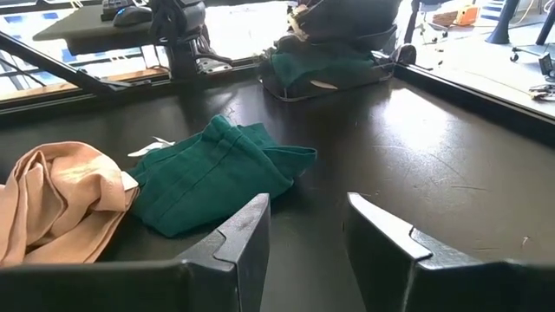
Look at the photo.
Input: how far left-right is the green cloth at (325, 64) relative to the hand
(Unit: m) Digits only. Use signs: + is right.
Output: 0.055
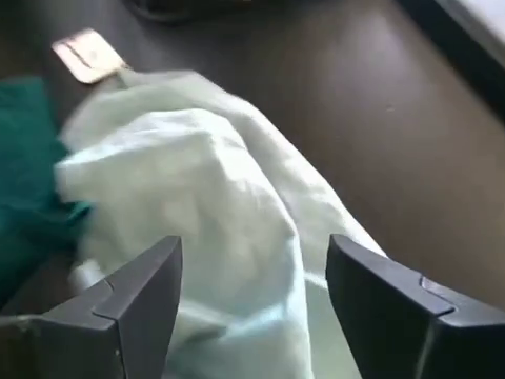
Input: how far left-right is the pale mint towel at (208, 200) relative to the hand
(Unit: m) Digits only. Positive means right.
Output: -0.017
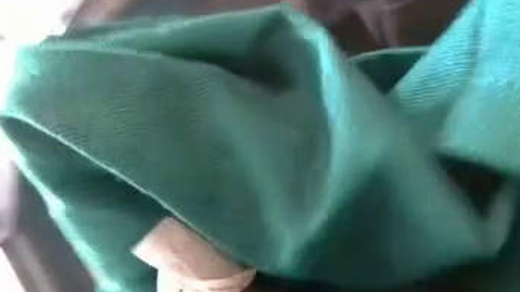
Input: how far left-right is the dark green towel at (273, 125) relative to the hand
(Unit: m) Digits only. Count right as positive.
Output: -0.016
